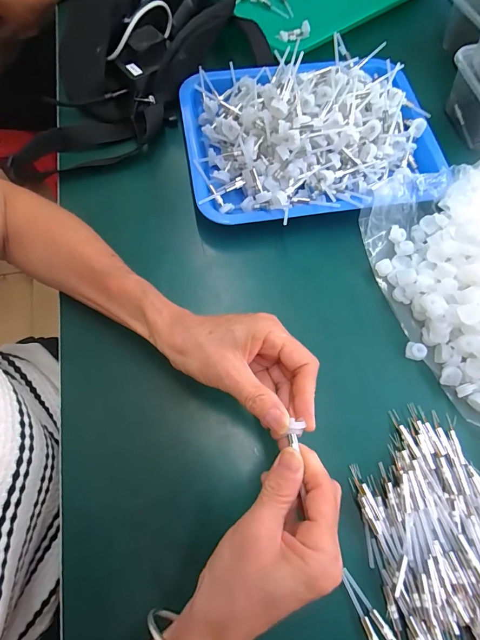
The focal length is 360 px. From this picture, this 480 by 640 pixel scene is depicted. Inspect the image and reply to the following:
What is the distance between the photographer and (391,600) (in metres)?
0.27

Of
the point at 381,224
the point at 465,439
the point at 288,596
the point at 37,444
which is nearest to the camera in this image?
the point at 288,596

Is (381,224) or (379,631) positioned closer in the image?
(379,631)

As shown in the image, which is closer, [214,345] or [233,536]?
[233,536]

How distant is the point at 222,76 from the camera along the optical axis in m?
0.44

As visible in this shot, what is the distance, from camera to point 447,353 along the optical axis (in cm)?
33.8

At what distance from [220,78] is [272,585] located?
20.18 inches

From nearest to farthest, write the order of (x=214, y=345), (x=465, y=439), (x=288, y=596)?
(x=288, y=596)
(x=214, y=345)
(x=465, y=439)

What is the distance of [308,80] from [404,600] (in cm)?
49.5

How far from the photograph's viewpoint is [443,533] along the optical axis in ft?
0.93

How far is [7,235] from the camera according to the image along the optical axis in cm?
31.5

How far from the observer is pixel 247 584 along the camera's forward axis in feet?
0.64

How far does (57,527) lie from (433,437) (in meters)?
0.34

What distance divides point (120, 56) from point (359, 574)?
58.5 centimetres

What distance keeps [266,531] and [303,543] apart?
0.079 feet

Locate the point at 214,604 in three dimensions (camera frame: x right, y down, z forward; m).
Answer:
(-0.014, 0.155, 0.194)

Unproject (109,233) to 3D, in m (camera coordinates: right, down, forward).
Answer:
(-0.147, -0.098, 0.401)

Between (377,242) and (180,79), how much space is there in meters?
0.30

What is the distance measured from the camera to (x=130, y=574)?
0.28 meters

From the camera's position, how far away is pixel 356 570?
283mm

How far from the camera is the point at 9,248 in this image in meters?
0.32

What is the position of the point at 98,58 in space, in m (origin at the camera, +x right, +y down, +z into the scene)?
(-0.181, -0.334, 0.455)
